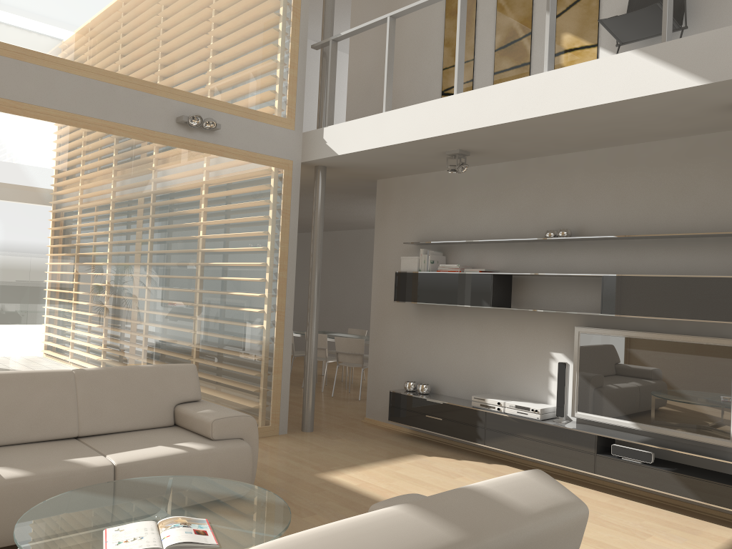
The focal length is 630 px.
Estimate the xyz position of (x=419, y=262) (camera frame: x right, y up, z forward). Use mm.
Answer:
(524, 116, 6235)

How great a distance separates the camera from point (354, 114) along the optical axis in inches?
294

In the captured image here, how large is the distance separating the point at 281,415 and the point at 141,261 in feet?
6.74

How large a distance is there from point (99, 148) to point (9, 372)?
1946 mm

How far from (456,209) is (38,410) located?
13.2 feet

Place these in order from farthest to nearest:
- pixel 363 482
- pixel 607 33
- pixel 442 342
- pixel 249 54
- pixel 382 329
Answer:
pixel 382 329, pixel 442 342, pixel 249 54, pixel 607 33, pixel 363 482

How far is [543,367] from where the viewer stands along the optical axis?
215 inches

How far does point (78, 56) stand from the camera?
16.0 feet

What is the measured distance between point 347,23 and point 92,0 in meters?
5.08

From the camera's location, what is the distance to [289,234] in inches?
246

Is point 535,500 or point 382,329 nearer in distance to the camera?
point 535,500

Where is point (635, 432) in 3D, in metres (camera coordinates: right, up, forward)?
(2.06, -1.20, 4.84)

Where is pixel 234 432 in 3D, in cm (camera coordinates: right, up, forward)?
(-88, -105, 423)

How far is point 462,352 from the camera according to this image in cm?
611

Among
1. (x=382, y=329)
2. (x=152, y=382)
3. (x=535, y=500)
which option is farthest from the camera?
(x=382, y=329)

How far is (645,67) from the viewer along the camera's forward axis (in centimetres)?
382

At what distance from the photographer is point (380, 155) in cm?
584

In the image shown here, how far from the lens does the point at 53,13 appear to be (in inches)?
188

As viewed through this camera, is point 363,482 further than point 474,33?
No

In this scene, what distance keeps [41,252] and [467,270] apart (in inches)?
138

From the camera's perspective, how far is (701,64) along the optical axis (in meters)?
3.59

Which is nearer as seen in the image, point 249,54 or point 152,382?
point 152,382

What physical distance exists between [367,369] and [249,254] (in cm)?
614
